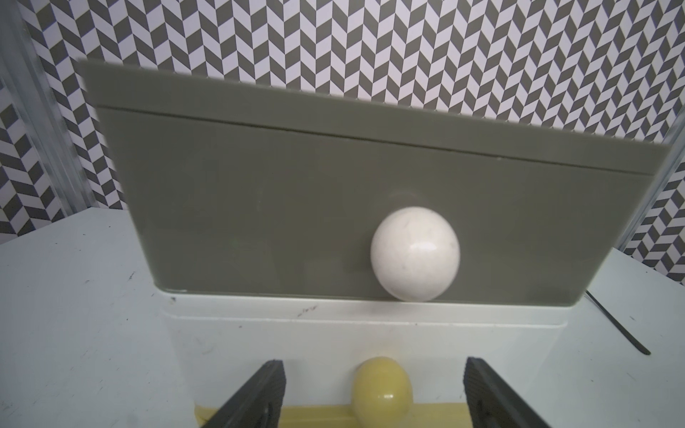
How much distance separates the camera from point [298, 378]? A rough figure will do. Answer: 12 centimeters.
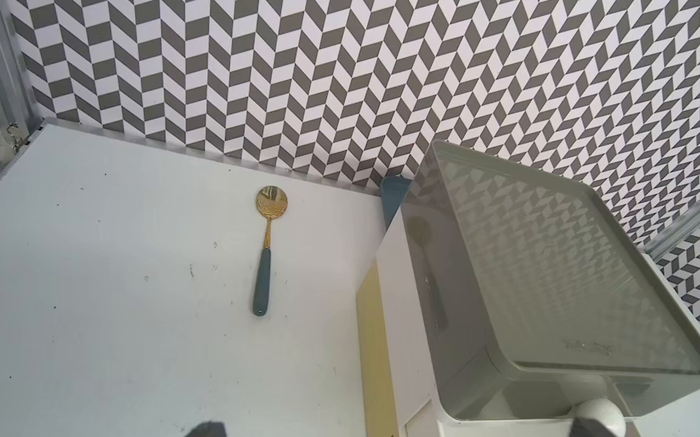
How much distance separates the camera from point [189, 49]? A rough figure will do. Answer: 46 centimeters.
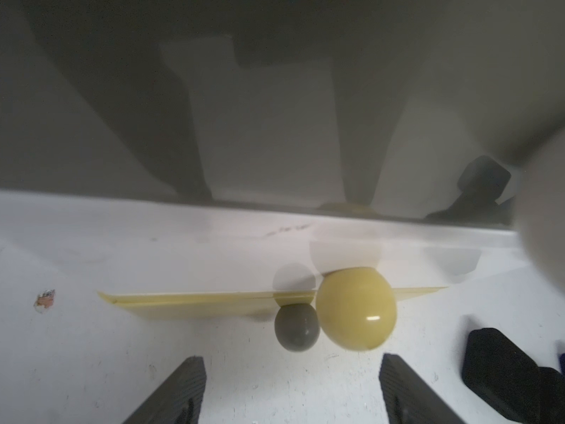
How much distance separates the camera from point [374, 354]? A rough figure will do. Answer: 19 centimeters.
